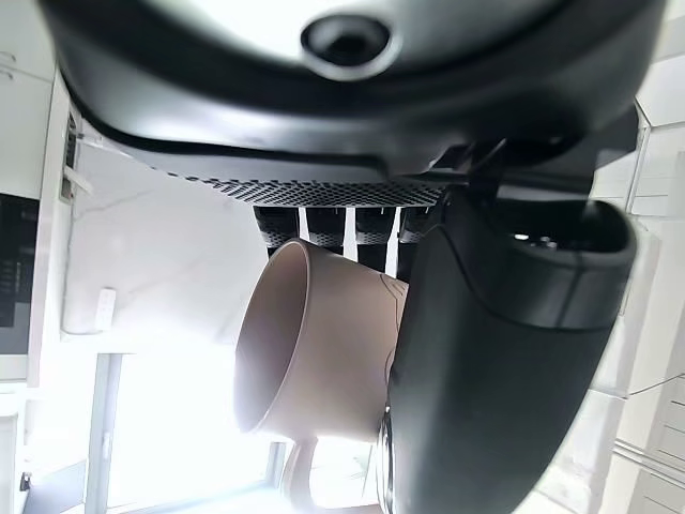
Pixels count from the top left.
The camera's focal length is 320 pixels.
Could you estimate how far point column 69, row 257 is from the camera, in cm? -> 156.0 cm
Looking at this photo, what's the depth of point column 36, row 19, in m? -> 1.031 m
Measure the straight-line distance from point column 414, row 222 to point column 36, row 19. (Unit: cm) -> 162.0 cm
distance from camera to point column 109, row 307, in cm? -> 168.1 cm
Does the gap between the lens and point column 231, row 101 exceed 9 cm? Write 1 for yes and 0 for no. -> 0
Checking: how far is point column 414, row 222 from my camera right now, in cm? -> 14.3 cm
